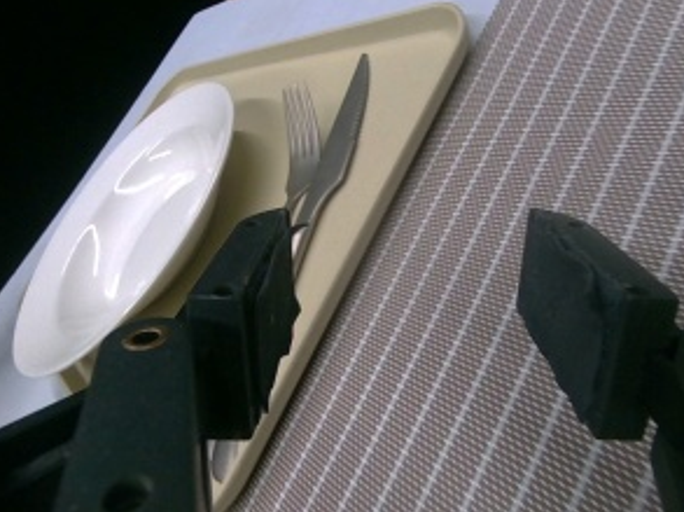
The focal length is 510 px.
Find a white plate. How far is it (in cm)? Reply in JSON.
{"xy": [129, 230], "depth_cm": 37.2}
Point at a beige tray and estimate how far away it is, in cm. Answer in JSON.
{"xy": [414, 43], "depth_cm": 27.1}
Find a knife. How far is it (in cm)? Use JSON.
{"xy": [342, 136], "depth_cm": 26.4}
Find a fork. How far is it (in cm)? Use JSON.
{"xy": [297, 106], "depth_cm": 31.7}
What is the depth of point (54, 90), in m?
0.707
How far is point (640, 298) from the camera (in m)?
0.070
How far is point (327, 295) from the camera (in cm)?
20.1
